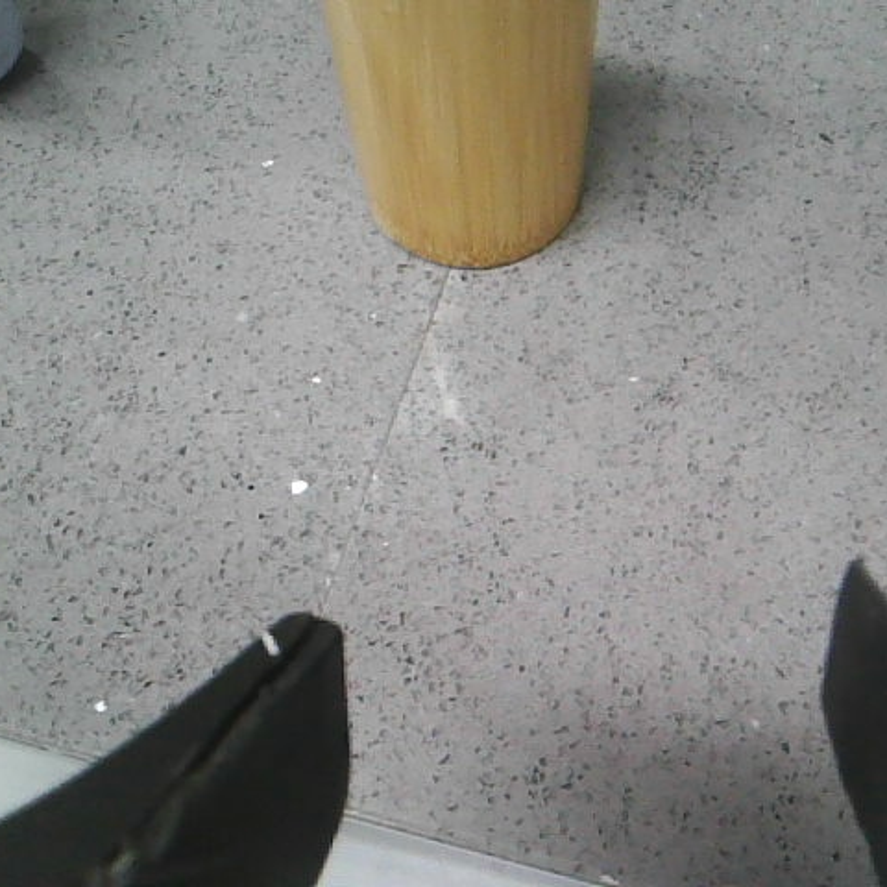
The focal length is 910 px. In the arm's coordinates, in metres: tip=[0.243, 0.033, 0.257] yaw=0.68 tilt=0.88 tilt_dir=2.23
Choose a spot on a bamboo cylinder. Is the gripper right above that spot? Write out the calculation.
Bamboo cylinder: pixel (464, 91)
Going straight down, the gripper lands at: (578, 814)
Error right in the picture ≈ -0.029 m
Error up in the picture ≈ 0.175 m
Picture right, in the arm's axes = (cos(yaw), sin(yaw)) = (cos(0.68), sin(0.68)) = (0.778, 0.629)
Picture up, in the arm's axes = (-sin(yaw), cos(yaw)) = (-0.629, 0.778)
Move = error right × picture right + error up × picture up = -0.029 × (0.778, 0.629) + 0.175 × (-0.629, 0.778) = (-0.133, 0.118) m
Goal = tip + move = (0.243, 0.033) + (-0.133, 0.118) = (0.110, 0.151) m
Length of the move = √((-0.133)² + 0.118²) = 0.178 m
Lined up (within 0.02 m)? 0.178 ≥ 0.02, so no
